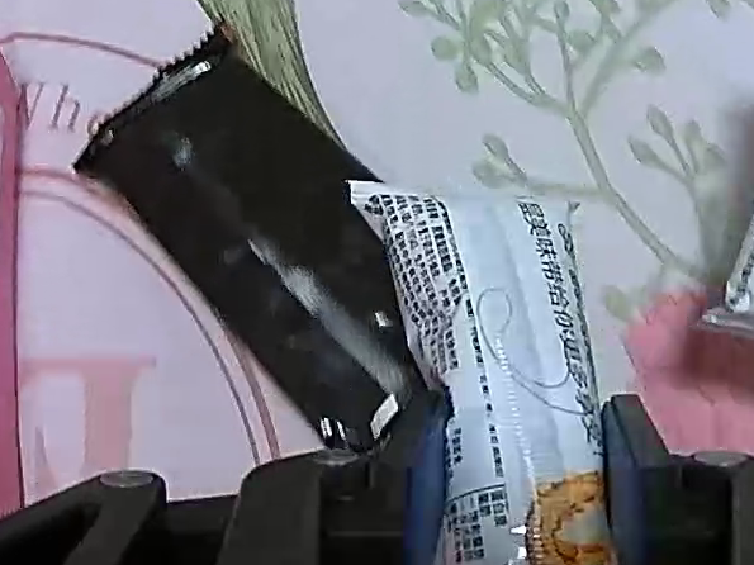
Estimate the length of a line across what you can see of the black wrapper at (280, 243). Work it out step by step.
True span ≈ 5.2 cm
Endpoints: (210, 307), (364, 168)
Apparent span = √((364 − 210)² + (307 − 168)²) = 207 px
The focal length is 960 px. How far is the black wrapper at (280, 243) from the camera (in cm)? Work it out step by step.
Depth = focal length × true span ÷ apparent span = 960 × 5.2 ÷ 207 = 24.1 cm
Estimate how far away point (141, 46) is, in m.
0.271
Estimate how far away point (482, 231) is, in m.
0.171
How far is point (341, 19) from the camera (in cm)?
28.2
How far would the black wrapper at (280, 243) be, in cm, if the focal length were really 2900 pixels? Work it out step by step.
Depth = focal length × true span ÷ apparent span = 2900 × 5.2 ÷ 207 = 72.9 cm
